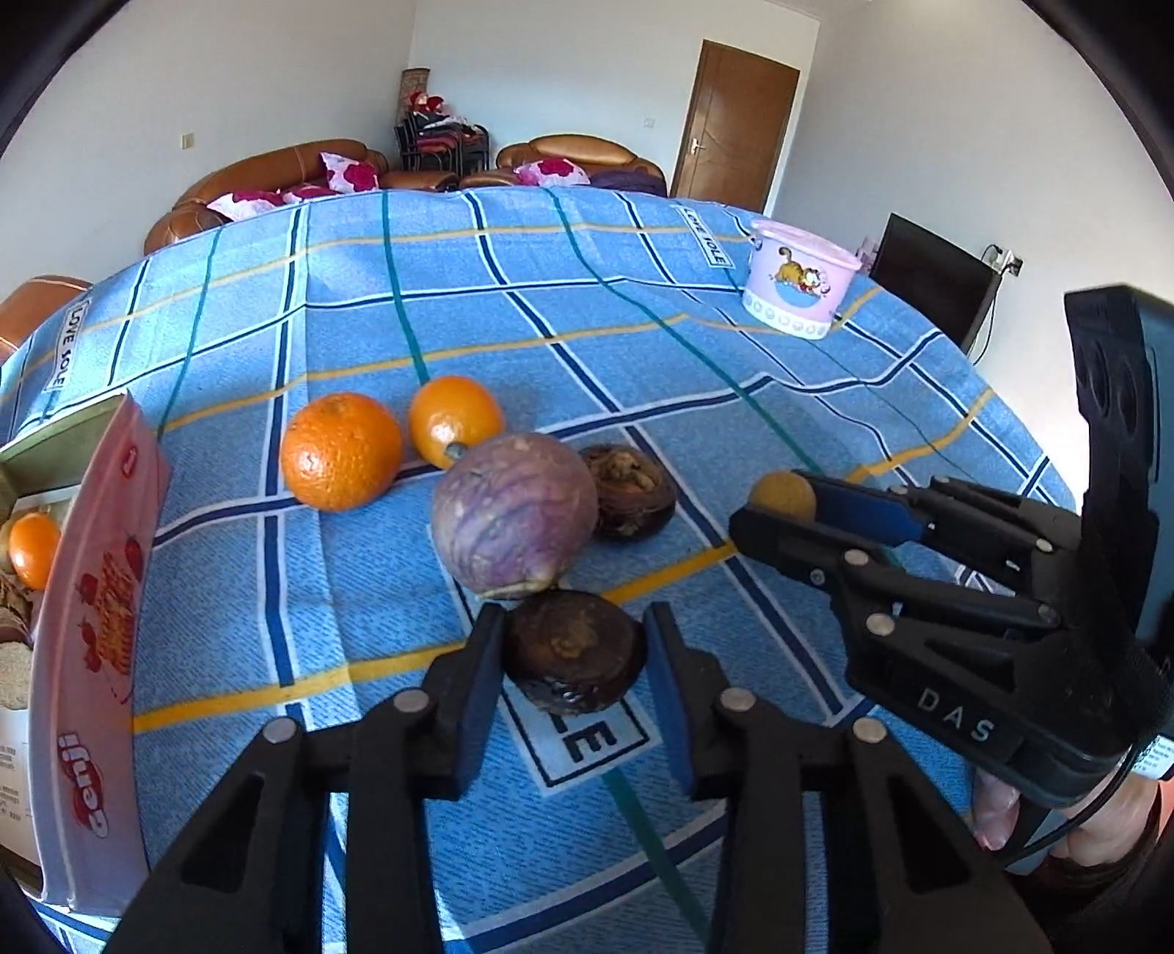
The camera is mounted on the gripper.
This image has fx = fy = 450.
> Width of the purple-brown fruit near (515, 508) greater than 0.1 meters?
no
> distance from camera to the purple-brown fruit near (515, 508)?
11.0 centimeters
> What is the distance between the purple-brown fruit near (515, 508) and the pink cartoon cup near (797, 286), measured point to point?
32.7 centimeters
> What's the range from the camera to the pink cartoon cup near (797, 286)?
30.2 centimeters
